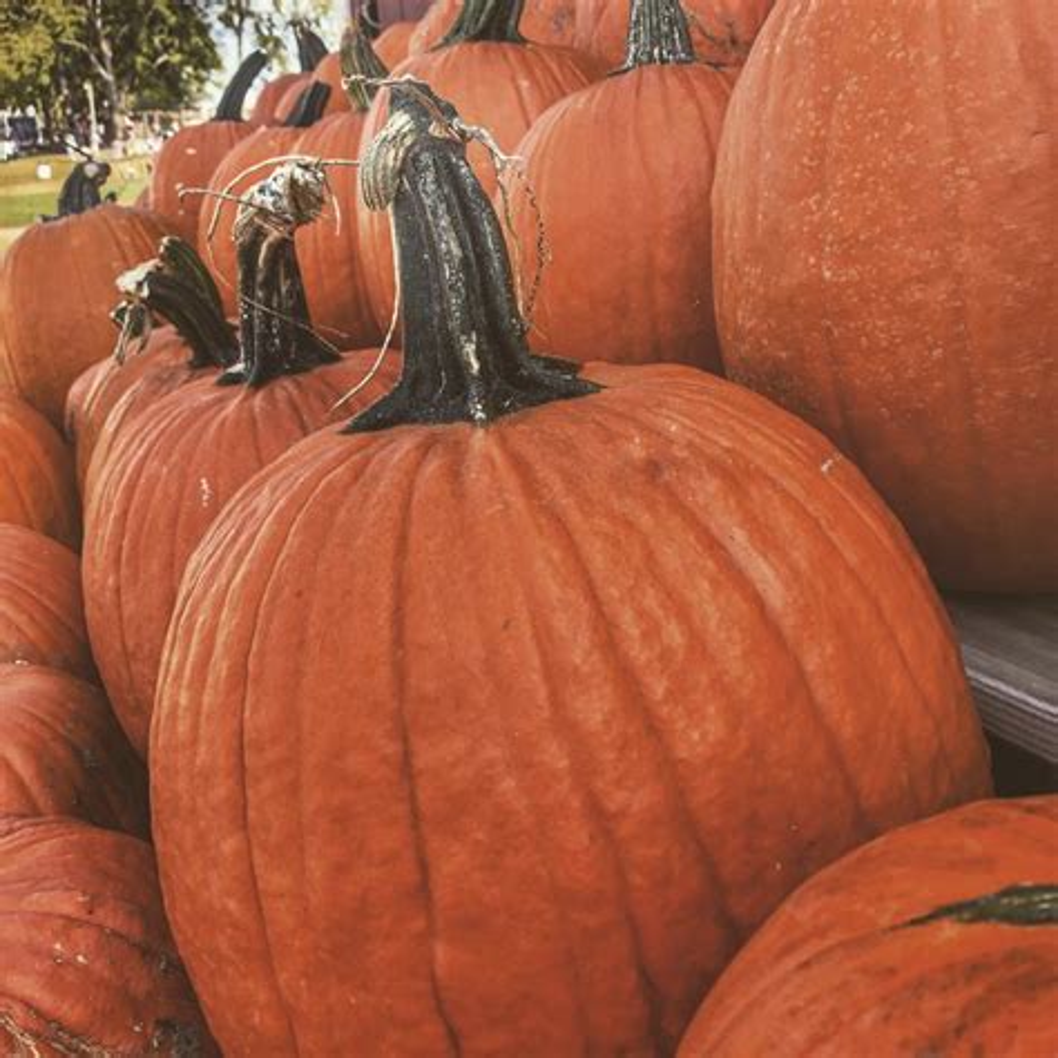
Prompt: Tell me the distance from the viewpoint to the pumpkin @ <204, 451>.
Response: That's 86.5 centimetres.

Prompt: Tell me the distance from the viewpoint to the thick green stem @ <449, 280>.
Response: That's 66.1 centimetres.

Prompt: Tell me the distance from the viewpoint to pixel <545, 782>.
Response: That's 61.2 centimetres.

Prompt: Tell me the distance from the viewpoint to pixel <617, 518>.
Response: That's 62.8 centimetres.

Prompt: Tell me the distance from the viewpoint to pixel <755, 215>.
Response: That's 75.9 centimetres.

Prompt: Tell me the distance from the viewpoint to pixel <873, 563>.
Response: That's 65.4 centimetres.

